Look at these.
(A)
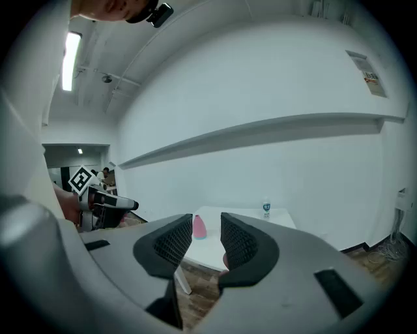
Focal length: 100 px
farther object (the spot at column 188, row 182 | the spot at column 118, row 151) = the spot at column 118, row 151
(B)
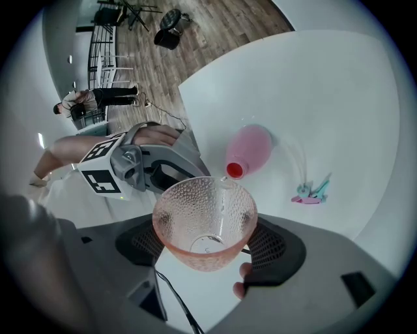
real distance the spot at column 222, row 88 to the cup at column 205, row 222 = 29 cm
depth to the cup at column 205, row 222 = 10 cm
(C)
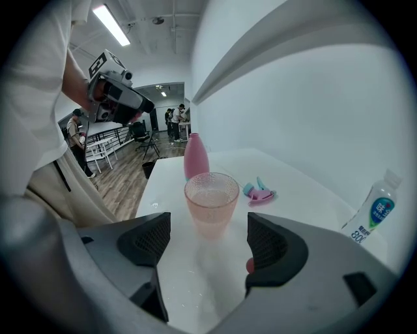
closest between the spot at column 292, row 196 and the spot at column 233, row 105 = the spot at column 292, row 196
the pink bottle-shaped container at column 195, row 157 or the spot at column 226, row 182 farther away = the pink bottle-shaped container at column 195, row 157
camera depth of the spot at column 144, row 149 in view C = 365 cm
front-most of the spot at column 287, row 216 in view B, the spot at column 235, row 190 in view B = the spot at column 235, row 190 in view B
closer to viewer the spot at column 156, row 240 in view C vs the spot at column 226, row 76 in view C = the spot at column 156, row 240 in view C
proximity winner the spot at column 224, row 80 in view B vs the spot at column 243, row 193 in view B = the spot at column 243, row 193 in view B
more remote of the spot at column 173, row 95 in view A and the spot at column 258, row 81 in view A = the spot at column 173, row 95 in view A
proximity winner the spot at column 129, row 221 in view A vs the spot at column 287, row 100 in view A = the spot at column 287, row 100 in view A
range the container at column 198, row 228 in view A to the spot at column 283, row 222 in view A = 58 cm
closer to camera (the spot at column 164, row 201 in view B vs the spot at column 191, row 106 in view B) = the spot at column 164, row 201 in view B
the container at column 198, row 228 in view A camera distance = 53 cm
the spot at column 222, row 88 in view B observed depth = 22 cm
